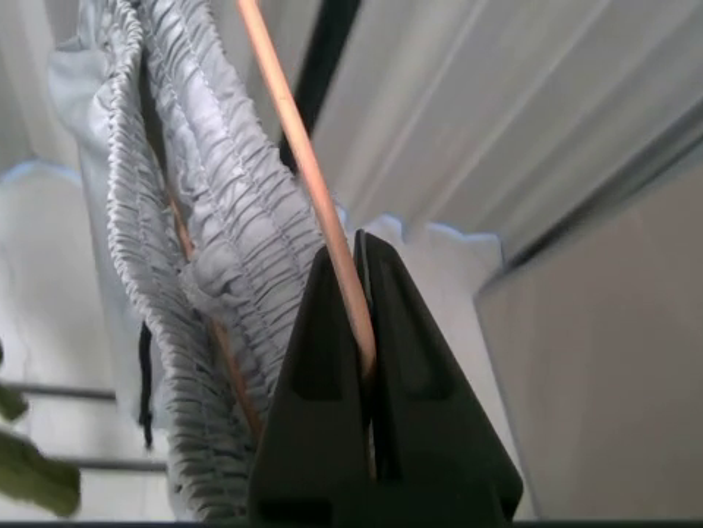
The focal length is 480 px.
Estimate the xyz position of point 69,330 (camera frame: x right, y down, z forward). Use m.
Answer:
(-0.666, 0.157, 1.054)

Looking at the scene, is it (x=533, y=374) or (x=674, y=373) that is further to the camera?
(x=533, y=374)

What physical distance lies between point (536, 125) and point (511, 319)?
0.57 metres

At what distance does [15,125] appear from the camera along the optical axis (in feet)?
3.45

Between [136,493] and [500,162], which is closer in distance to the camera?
[136,493]

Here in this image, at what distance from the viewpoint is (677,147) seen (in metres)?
1.18

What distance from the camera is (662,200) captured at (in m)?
1.09

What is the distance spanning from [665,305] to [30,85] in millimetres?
1456

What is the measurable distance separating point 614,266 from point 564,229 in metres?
0.30

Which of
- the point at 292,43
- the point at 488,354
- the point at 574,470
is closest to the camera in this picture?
the point at 292,43

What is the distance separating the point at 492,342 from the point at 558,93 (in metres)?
0.75

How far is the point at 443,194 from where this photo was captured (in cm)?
138.0

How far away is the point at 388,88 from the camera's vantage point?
1072 mm

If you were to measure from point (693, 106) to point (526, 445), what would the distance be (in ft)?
3.08

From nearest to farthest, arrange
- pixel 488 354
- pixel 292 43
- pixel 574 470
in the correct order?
1. pixel 292 43
2. pixel 574 470
3. pixel 488 354

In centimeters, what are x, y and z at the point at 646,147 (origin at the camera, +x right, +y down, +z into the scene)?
(74.1, -29.5, 125.0)

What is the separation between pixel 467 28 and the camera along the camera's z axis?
922mm

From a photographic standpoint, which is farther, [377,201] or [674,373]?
[377,201]

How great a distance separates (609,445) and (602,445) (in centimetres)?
1.8

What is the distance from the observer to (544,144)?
1272mm

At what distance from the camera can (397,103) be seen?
3.623 feet

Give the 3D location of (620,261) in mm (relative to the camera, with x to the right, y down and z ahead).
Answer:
(633, -6, 1171)

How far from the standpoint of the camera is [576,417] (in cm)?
121.7
